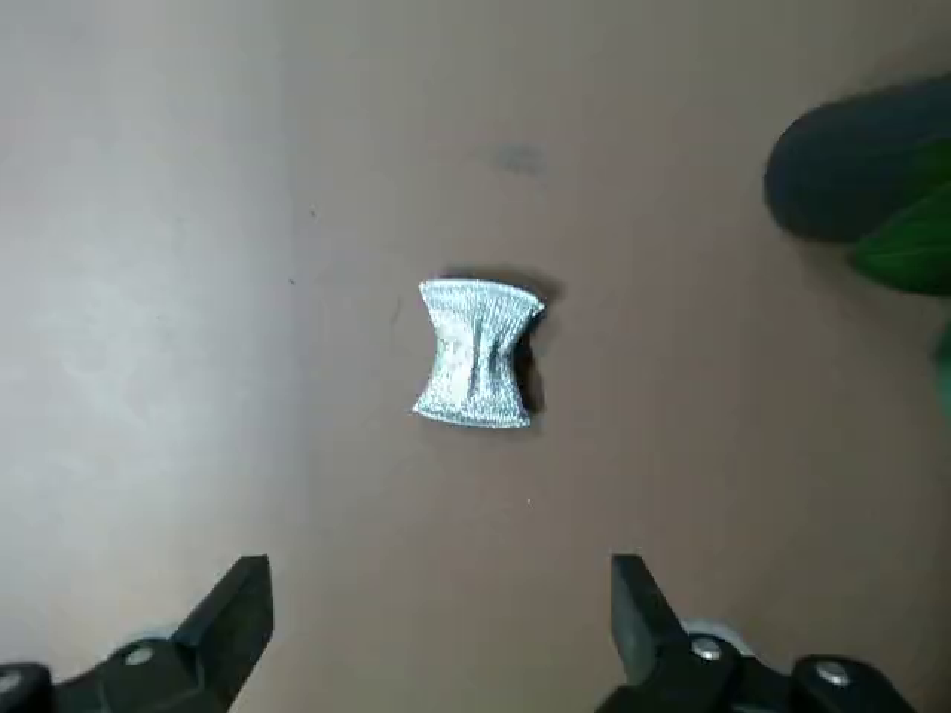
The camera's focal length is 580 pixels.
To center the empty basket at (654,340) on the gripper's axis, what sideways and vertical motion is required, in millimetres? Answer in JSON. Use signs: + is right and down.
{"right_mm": null, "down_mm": null}
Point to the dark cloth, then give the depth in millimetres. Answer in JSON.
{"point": null, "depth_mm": null}
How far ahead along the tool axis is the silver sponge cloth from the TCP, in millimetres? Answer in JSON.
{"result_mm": 295}
